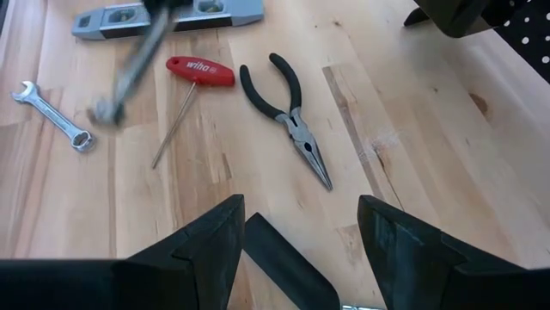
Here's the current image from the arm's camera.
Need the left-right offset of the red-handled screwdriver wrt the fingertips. My estimate is 3.6 inches left.
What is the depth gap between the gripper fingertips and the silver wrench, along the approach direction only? Roughly 7.2 inches.
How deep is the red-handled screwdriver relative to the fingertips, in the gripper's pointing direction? 8.1 inches along the approach axis.
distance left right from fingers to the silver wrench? Close to 9.5 inches left.
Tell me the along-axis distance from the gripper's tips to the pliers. 6.5 inches from the fingertips.
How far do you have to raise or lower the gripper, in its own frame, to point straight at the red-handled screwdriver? 1.5 inches up in the tool frame.
